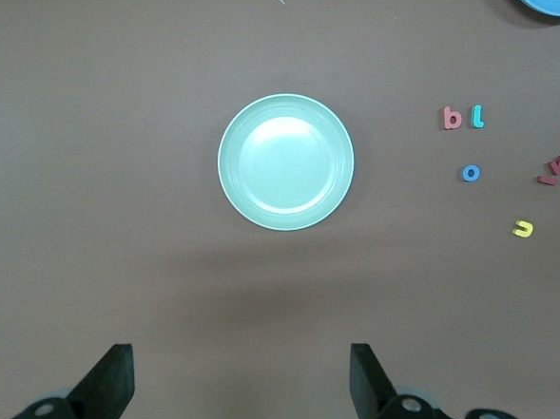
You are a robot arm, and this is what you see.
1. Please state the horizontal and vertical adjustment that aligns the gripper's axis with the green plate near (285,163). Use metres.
Right 0.039 m and up 0.102 m
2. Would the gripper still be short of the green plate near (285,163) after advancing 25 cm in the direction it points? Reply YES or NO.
YES
